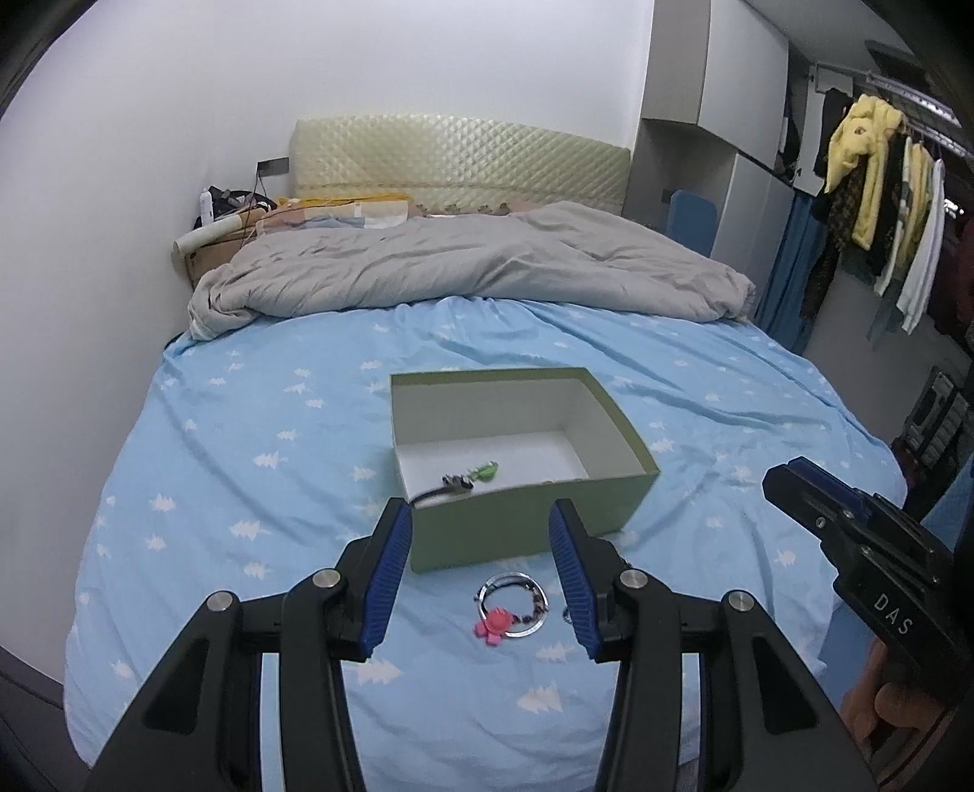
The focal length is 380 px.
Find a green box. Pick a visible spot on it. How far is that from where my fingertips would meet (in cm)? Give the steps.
Where the fingertips would meet: at (477, 507), depth ≈ 13.1 cm
Green box: at (559, 438), depth ≈ 50.9 cm
Forward = object depth − fingertip depth = 50.9 − 13.1 = 37.8 cm
Right of the fingertips ≈ 11.2 cm
Down from the fingertips ≈ 0.5 cm
Distance = √(forward² + right² + down²) = √(37.8² + 11.2² + 0.5²) = 39.4 cm
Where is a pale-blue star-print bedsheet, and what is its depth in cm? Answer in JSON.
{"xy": [255, 460], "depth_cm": 41.3}
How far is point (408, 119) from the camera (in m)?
1.349
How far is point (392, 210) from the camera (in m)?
1.329
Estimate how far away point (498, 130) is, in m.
1.460
